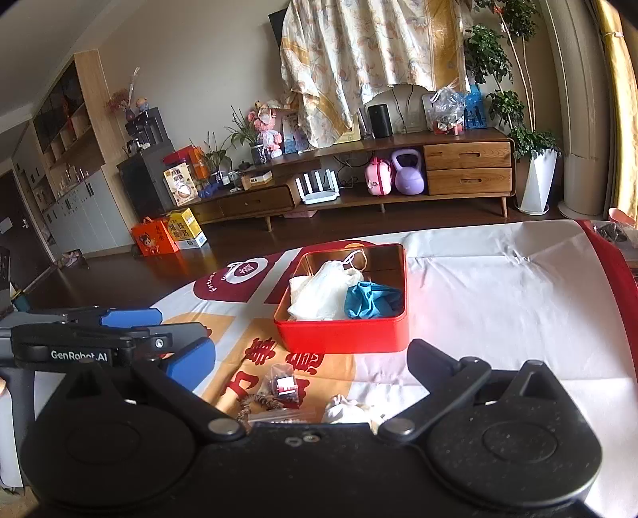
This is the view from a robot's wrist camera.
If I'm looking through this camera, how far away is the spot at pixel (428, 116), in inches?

59.4 inches

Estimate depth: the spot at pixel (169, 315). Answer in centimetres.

59.2 centimetres

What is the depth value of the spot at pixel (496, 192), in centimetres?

135.7 centimetres

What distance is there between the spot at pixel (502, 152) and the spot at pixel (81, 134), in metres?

3.653 metres

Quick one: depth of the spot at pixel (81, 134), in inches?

85.6 inches

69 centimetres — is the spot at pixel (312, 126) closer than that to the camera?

no

